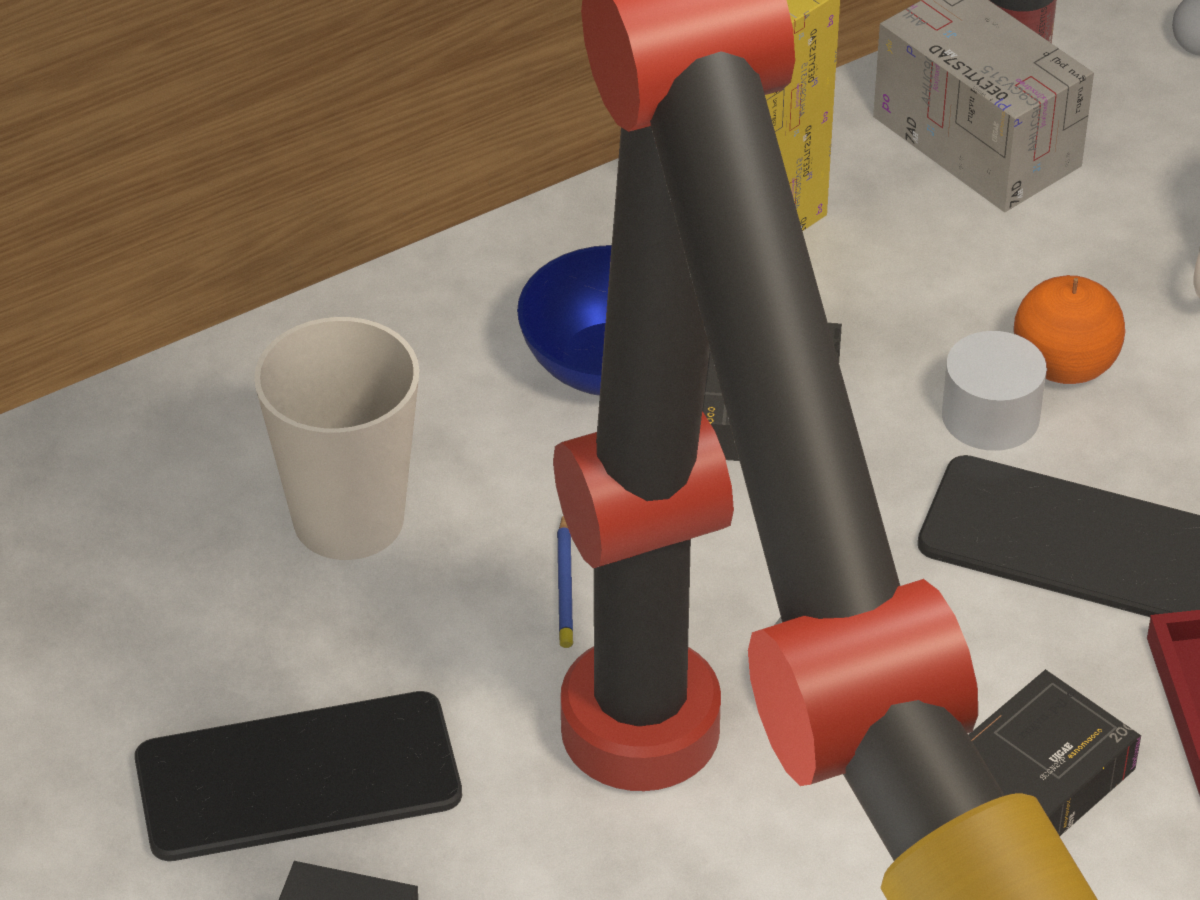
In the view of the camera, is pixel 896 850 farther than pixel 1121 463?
No

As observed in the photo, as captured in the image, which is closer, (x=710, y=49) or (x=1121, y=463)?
(x=710, y=49)

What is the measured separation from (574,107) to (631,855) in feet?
5.431

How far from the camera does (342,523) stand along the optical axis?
1834 mm

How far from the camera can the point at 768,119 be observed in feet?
4.496

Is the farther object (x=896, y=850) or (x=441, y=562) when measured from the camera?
(x=441, y=562)

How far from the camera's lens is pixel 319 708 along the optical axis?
5.836 feet

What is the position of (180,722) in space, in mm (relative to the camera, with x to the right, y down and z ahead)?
(-219, 142, 1781)

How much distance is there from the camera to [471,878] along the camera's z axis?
1710mm

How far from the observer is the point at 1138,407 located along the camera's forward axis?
1941mm

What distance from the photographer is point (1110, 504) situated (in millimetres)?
1877

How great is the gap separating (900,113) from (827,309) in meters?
0.164

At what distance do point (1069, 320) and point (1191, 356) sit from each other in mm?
98

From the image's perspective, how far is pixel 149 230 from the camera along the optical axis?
10.385ft

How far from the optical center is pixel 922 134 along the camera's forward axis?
2084mm

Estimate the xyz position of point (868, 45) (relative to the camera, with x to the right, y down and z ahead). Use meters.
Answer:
(0.263, -0.397, 3.351)

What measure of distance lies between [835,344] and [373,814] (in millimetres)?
404

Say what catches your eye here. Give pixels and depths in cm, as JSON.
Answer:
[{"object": "pen", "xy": [565, 585], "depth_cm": 183.7}]
